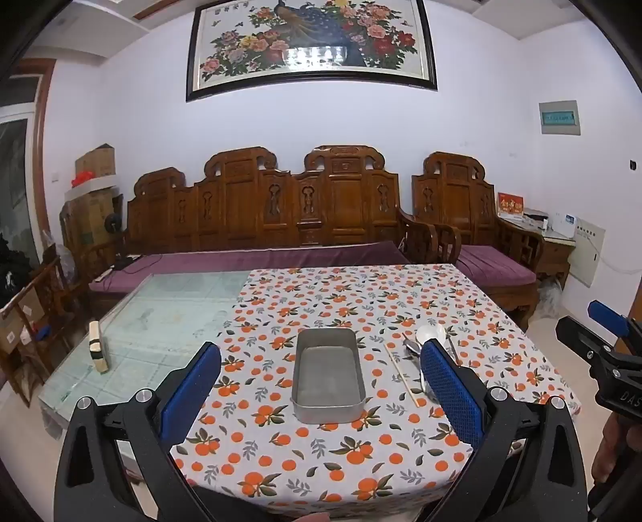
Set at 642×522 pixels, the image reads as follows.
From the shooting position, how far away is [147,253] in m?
1.600

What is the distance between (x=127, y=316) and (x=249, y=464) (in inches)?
26.95

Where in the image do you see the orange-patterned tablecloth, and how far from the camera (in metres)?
(321, 462), 0.296 metres

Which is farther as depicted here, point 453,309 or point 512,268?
point 512,268

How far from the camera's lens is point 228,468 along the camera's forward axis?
0.273 metres

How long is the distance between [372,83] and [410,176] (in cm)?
71.2

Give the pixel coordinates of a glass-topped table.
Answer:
(168, 317)

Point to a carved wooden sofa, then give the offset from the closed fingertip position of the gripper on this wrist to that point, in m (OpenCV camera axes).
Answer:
(281, 212), offset (-0.255, -0.427, 1.418)

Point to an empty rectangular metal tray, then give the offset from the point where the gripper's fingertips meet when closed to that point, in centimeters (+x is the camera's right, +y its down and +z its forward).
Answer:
(328,413), offset (1.3, 18.9, 21.9)

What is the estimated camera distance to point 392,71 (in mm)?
1218

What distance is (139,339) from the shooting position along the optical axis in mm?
553

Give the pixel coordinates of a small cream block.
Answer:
[98,347]

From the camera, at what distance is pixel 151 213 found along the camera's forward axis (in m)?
1.549

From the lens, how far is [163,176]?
149.4 centimetres

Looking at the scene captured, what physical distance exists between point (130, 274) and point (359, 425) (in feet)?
5.126

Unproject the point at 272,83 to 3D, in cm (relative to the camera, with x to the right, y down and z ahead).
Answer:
(-32.6, -128.0, 127.8)

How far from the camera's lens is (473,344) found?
1.671 feet

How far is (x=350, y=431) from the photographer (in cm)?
34.7

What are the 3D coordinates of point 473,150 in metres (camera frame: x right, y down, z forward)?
(1.135, -0.908, 1.406)

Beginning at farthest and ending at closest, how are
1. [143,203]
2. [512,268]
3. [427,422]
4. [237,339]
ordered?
[143,203]
[512,268]
[237,339]
[427,422]

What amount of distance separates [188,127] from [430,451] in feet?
6.836
